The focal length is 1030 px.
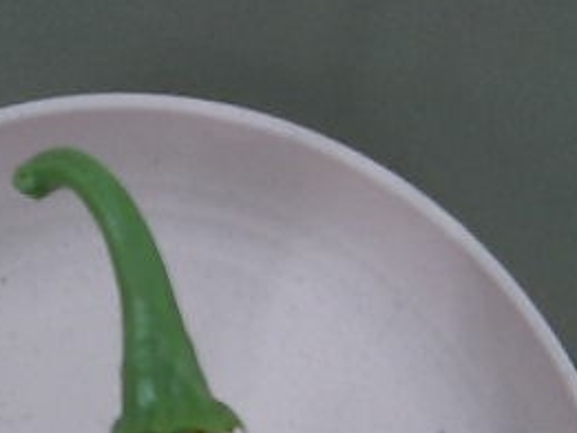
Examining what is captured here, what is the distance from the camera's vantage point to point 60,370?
21.6 centimetres

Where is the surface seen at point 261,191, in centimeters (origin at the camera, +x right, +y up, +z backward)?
(-0.6, 0.5, -21.5)

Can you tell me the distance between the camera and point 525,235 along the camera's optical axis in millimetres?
228

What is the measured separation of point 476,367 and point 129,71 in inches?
3.87

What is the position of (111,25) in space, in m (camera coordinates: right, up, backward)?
(-0.040, 0.043, -0.232)

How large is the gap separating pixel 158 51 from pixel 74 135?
3.4 cm

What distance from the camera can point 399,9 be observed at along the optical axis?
0.234 meters

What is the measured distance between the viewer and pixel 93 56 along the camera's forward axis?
23.1 cm

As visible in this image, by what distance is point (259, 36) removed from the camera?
23.2 cm

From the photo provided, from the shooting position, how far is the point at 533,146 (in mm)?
230

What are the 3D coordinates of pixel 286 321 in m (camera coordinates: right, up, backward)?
(0.000, -0.023, -0.220)

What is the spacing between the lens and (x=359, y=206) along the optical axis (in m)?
0.210

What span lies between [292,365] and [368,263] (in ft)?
0.089

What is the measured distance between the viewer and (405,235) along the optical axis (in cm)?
20.9

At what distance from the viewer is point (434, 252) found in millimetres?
207

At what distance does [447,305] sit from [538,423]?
0.093ft

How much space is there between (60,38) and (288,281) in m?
0.075

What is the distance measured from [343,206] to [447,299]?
0.028 m
